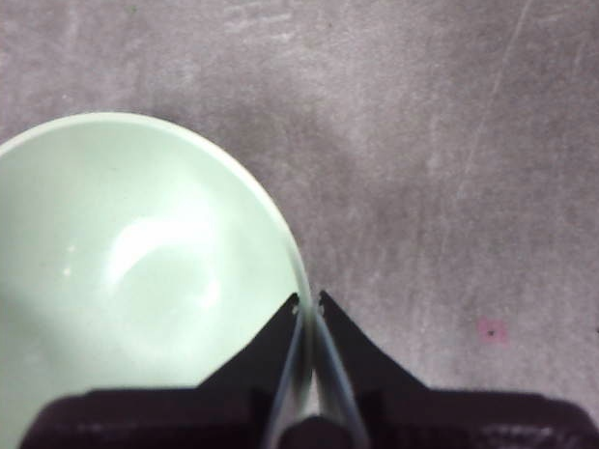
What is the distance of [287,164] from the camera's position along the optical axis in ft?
0.629

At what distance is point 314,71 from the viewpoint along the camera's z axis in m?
0.195

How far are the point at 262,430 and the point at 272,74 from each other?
165 mm

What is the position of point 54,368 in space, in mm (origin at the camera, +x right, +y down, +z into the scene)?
(-88, 52, 160)

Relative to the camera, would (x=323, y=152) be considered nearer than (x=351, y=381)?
No

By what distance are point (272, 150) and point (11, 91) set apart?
151 millimetres

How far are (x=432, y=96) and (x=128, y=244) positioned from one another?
0.450 feet

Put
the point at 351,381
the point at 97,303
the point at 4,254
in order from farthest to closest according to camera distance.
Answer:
1. the point at 97,303
2. the point at 4,254
3. the point at 351,381

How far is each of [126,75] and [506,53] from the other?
17.5 centimetres

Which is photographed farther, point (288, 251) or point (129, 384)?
point (129, 384)

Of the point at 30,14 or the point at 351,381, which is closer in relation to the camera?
the point at 351,381

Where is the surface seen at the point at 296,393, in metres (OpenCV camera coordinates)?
(-0.001, 0.042, 0.109)

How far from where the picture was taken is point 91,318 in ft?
0.557

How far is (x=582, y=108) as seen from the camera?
167 millimetres

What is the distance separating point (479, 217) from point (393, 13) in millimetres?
97

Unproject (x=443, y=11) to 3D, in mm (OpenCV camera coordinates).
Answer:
(62, -91, 185)

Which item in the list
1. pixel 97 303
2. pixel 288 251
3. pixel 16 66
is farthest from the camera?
pixel 16 66

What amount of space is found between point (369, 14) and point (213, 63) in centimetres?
7.5

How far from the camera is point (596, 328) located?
157mm

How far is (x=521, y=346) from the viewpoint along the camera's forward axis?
6.38 inches

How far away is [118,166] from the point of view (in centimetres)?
15.3

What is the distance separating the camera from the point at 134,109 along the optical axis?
21.3 centimetres

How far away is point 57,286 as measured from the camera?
0.539ft
